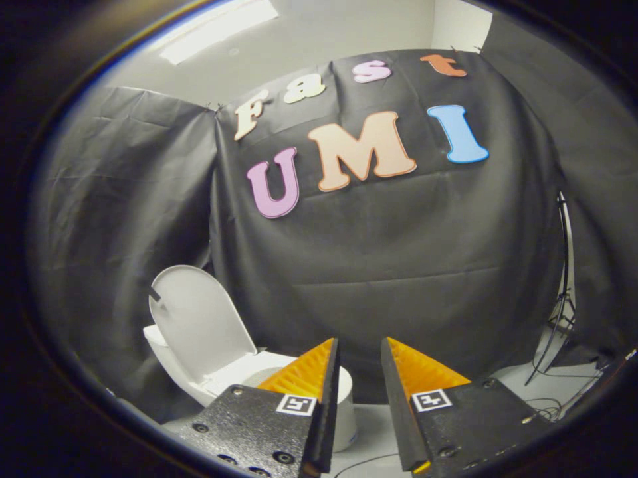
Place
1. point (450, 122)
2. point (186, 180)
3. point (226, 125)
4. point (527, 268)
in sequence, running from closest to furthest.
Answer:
1. point (527, 268)
2. point (450, 122)
3. point (186, 180)
4. point (226, 125)

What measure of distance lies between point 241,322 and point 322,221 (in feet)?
1.88

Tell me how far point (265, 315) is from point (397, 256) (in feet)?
2.25

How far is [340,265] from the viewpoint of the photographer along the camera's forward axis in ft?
2.52

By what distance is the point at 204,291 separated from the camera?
2.310 feet

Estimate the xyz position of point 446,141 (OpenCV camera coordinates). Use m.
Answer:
(0.430, -0.410, 0.587)

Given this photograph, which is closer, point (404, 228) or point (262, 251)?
point (404, 228)

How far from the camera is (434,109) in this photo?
59.0 centimetres

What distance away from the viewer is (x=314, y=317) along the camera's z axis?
0.82m

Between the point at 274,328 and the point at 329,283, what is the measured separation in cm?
41.9

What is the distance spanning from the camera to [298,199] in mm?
859

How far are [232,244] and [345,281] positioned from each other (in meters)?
0.60

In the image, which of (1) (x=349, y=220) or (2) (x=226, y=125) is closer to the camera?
(1) (x=349, y=220)

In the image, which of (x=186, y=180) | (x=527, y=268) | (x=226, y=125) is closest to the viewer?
(x=527, y=268)

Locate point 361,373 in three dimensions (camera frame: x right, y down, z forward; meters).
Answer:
(0.141, 0.640, 0.706)

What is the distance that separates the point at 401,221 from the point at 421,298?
1.008 ft

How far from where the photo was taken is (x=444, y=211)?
600 mm

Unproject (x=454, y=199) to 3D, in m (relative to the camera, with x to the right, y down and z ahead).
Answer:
(0.435, -0.154, 0.584)

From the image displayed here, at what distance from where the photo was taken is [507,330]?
18.91 inches

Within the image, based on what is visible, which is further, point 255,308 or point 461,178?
point 255,308

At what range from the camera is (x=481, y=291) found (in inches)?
20.93

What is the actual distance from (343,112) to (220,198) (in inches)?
30.03

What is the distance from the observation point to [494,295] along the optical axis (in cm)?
51.0
